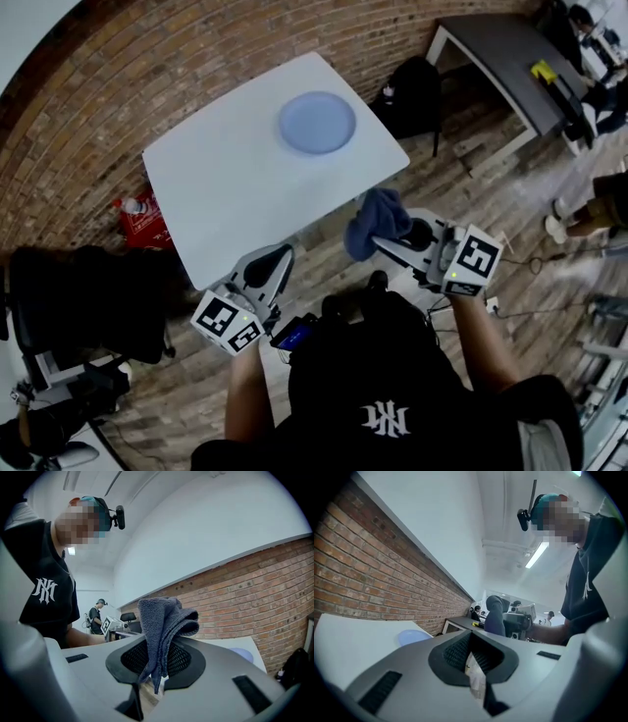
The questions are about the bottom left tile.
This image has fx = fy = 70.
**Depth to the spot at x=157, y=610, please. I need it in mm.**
83 millimeters

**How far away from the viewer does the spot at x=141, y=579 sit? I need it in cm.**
117.9 centimeters

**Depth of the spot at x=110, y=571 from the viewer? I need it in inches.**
99.2 inches

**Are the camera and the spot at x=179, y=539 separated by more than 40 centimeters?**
yes

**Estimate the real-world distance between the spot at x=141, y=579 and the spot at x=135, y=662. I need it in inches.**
47.0 inches

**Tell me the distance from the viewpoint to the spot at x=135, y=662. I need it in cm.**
6.7 centimeters

